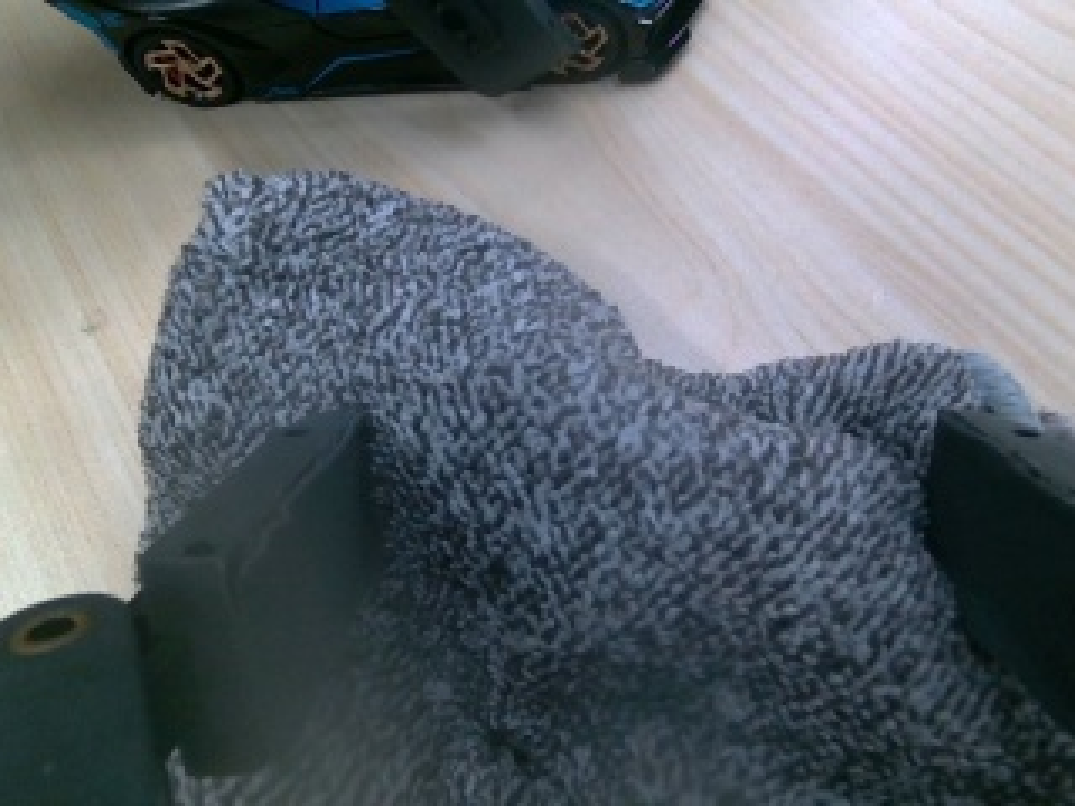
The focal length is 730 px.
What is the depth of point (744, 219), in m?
0.155
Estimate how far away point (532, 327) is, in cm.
9.2
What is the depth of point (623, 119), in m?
0.168
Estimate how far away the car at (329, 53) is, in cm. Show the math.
True span ≈ 12.7 cm
Edges: (119, 53), (676, 53)
Span in pixels = 676 - 119 = 557 px
Distance from the camera = focal length * true span / span in pixels = 730 * 12.7 / 557 = 16.6 cm
